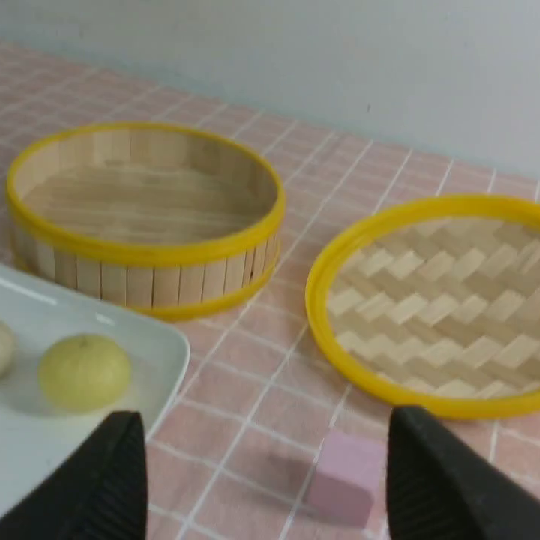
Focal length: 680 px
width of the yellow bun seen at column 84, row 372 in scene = 2.1 inches
